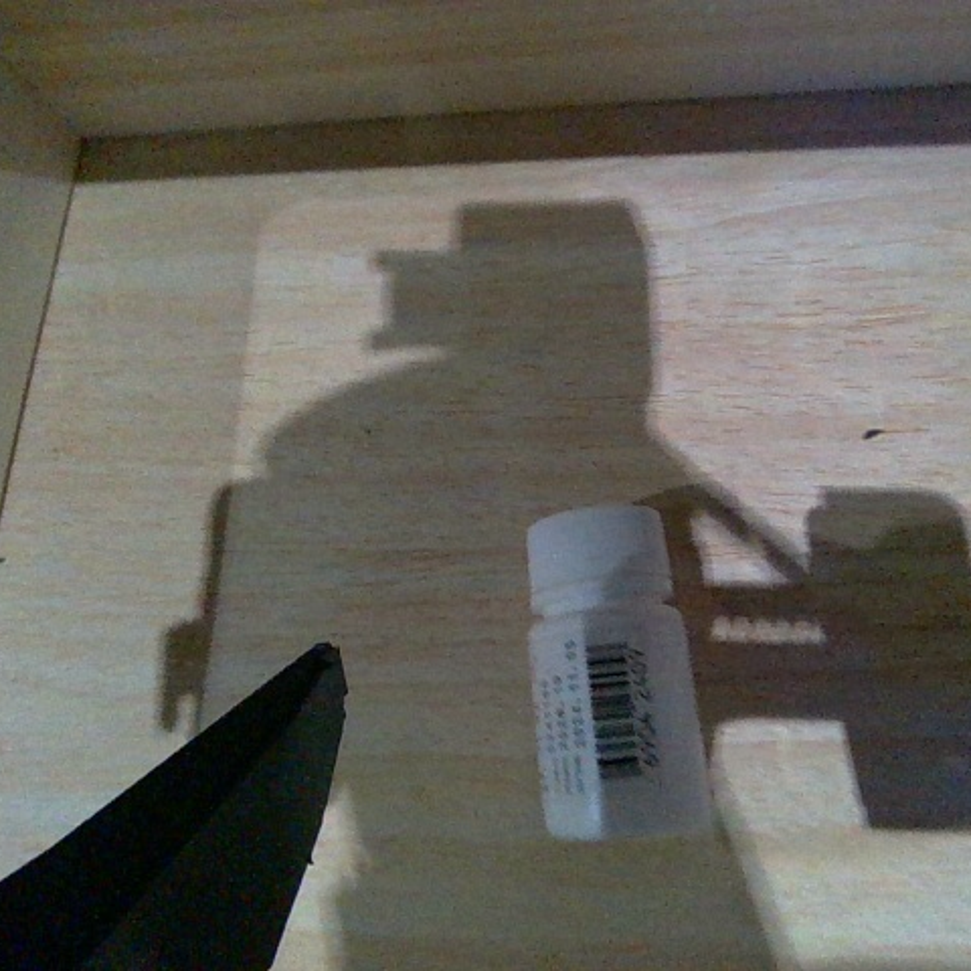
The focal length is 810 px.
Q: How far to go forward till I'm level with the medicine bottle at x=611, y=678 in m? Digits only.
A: 0.024
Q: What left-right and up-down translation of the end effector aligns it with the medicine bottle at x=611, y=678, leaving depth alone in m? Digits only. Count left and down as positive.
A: [0.006, 0.022]
